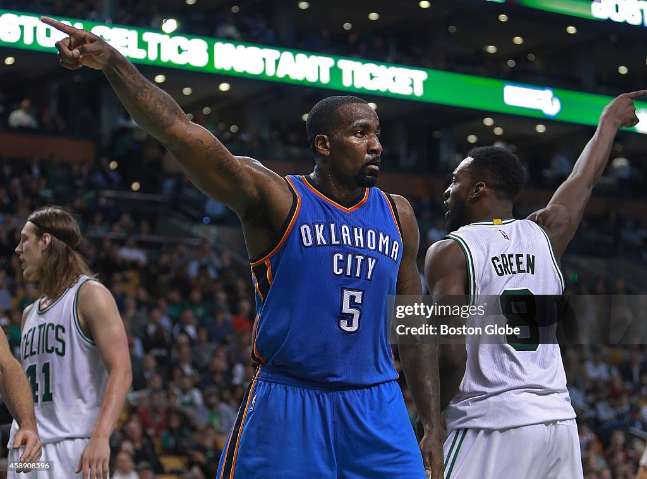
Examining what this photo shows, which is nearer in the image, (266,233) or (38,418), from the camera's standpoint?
(266,233)

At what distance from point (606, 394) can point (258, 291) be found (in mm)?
12731

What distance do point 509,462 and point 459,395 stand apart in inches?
14.0

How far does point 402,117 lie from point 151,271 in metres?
13.0

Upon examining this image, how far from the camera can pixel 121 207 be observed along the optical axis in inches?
679

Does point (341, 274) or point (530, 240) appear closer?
point (341, 274)

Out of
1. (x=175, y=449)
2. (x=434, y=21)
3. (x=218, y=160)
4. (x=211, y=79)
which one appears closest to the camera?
(x=218, y=160)

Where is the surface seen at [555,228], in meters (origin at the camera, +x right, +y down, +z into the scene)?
(1.15, -0.05, 4.42)

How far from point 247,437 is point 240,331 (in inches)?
379

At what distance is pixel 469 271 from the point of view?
13.0ft

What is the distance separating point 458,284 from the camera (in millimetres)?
3973

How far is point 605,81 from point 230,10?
12.4 metres

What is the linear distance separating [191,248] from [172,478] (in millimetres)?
7193

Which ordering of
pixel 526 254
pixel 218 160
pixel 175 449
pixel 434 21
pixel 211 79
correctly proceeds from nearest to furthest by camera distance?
pixel 218 160 → pixel 526 254 → pixel 175 449 → pixel 211 79 → pixel 434 21

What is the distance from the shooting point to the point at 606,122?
4875 millimetres

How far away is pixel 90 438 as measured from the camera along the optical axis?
4.07m

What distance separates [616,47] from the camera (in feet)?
93.4

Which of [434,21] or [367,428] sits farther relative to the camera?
[434,21]

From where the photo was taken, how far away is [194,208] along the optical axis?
1864 centimetres

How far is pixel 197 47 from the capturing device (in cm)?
1970

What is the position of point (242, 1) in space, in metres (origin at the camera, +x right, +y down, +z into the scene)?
(-2.22, -6.51, 24.25)

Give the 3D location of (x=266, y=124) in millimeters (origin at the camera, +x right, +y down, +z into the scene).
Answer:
(-1561, -3139, 24234)

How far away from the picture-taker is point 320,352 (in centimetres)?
337
